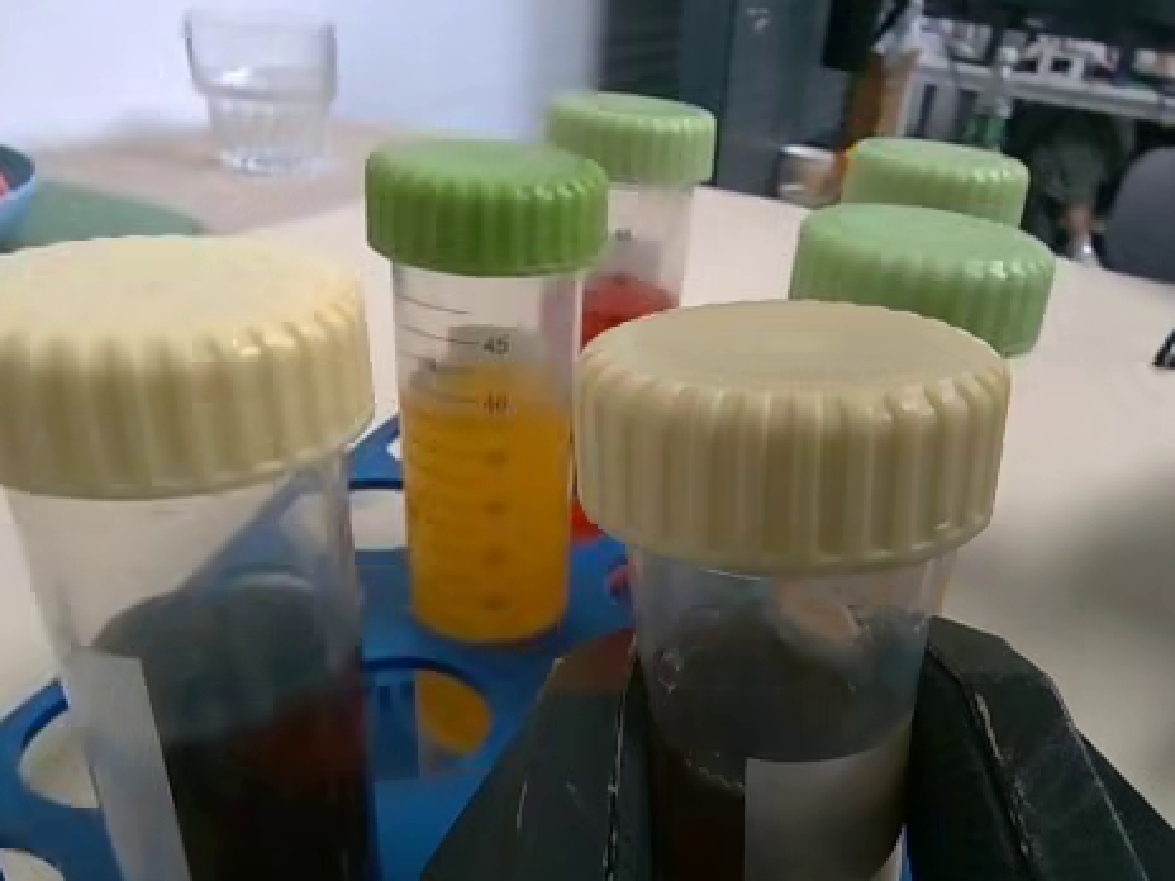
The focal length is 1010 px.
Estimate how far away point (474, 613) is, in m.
0.171
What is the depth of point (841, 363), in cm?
7.4
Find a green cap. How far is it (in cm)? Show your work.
Position in the image: (457, 208)
Edges: (368, 207), (606, 207)
Size in pixels = 606 - 368 = 238 px
Actual size ≈ 3.4 cm
Distance = focal length × actual size / size in pixels = 1010 × 3.4 / 238 = 14.4 cm
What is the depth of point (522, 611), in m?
0.172
